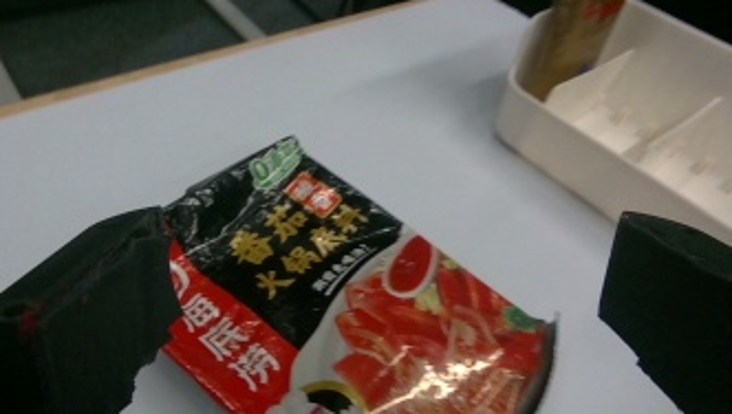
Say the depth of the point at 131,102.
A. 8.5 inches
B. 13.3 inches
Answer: B
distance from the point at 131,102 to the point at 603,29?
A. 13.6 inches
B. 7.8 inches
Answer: A
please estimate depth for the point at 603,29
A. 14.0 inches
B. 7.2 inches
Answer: A
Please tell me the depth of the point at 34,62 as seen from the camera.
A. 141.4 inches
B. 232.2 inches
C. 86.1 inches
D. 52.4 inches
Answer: D
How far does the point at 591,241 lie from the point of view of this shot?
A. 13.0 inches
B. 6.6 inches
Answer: A
